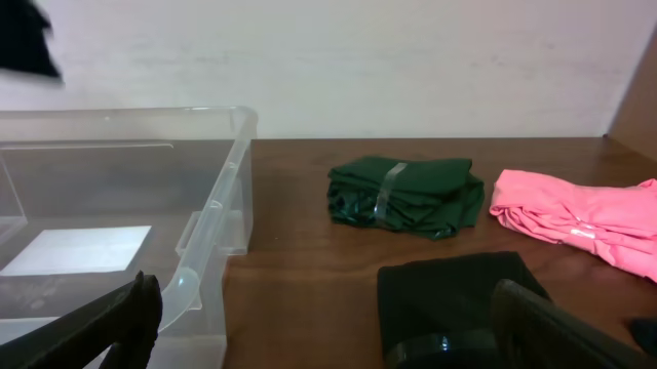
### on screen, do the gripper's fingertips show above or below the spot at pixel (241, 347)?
above

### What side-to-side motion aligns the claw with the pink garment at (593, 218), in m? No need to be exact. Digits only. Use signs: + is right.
0.28

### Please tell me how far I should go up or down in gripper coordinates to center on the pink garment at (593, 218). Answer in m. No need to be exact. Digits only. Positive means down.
0.11

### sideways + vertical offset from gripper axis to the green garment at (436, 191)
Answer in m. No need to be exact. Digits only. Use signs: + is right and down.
0.12, 0.09

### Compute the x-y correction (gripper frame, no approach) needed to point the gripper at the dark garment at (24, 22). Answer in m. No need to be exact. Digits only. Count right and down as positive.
-0.21, -0.08

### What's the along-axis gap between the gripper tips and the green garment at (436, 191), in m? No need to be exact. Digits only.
0.26

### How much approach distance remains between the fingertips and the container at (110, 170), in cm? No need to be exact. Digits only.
27

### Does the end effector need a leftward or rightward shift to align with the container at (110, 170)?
left

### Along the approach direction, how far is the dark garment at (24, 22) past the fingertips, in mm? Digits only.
188

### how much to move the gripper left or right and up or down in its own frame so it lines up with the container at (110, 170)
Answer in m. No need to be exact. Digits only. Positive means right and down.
-0.24, 0.07

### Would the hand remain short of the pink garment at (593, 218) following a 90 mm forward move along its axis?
yes

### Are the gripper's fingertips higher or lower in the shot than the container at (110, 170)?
lower

